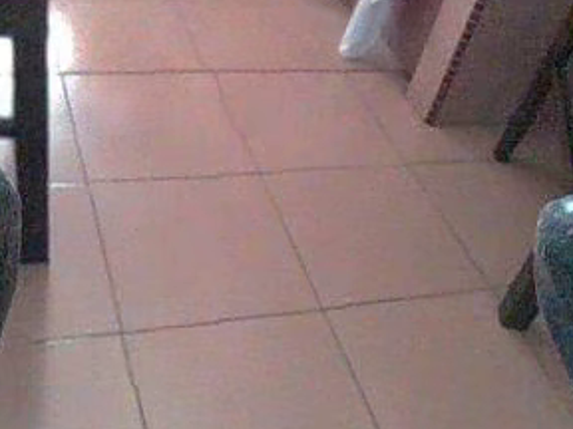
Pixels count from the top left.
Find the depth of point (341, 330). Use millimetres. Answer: Around 1076 millimetres.
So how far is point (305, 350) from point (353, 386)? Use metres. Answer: Close to 0.073 metres.
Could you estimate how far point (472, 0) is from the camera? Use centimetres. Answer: Somewhere near 134.3 centimetres.
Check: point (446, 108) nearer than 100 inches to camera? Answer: Yes
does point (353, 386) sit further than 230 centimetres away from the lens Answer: No
